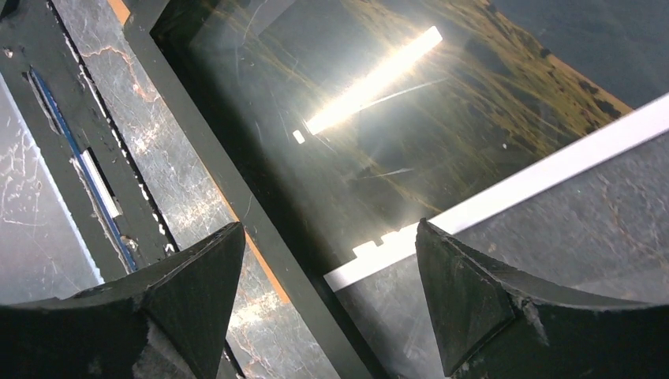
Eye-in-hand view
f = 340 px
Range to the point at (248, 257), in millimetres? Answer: Approximately 250 mm
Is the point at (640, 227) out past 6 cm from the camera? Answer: Yes
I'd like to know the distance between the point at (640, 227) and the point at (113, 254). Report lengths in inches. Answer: Approximately 15 in
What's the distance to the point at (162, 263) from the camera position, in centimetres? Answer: Approximately 10 cm
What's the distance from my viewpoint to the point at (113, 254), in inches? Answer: Approximately 13 in
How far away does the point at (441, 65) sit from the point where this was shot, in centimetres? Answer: Approximately 16 cm
